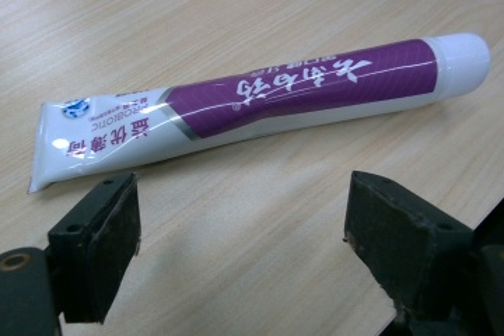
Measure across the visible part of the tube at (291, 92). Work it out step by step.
True size ≈ 19.8 cm
Edge pixels: (35, 149), (487, 49)
Size in the image = √((487 − 35)² + (149 − 49)²) = 463 px
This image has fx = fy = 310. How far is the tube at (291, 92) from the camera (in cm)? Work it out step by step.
Depth = focal length × true size ÷ size in the image = 310 × 19.8 ÷ 463 = 13.3 cm
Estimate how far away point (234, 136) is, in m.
0.136
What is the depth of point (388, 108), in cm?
13.2
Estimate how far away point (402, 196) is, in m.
0.075
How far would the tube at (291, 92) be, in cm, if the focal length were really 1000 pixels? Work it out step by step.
Depth = focal length × true size ÷ size in the image = 1000 × 19.8 ÷ 463 = 42.8 cm
